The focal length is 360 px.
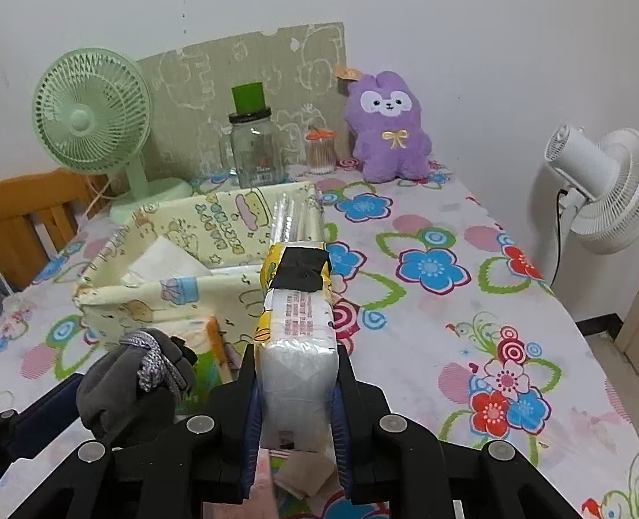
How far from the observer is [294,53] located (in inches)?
23.63

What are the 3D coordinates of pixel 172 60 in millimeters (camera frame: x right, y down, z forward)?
(-286, -402, 587)

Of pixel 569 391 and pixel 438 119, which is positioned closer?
pixel 569 391

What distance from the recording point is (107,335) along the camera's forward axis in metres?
0.247

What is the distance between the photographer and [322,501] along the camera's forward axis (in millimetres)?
186

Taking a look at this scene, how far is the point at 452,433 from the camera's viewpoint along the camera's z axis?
215 millimetres

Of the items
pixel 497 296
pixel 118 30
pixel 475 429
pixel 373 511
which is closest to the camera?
pixel 373 511

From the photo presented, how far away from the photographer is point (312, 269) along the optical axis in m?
0.129

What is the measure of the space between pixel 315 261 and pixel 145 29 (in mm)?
705

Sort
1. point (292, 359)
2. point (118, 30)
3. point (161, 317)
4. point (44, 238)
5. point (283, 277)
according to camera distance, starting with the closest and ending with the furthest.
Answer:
point (292, 359) < point (283, 277) < point (161, 317) < point (118, 30) < point (44, 238)

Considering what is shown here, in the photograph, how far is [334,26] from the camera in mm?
573

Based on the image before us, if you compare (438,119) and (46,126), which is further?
(438,119)

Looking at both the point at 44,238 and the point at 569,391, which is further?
the point at 44,238

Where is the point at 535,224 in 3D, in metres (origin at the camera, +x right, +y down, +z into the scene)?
(0.573, -0.094, 0.813)

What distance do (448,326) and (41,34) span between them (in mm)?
946

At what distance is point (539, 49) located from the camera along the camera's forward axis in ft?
1.894

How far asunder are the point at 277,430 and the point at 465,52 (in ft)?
2.479

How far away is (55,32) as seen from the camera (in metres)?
0.499

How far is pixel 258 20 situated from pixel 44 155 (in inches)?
23.42

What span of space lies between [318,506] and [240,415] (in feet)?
0.511

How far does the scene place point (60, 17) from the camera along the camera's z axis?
0.482 m

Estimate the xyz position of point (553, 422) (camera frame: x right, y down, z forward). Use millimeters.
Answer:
(176, 118, 202)

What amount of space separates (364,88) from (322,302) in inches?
23.11
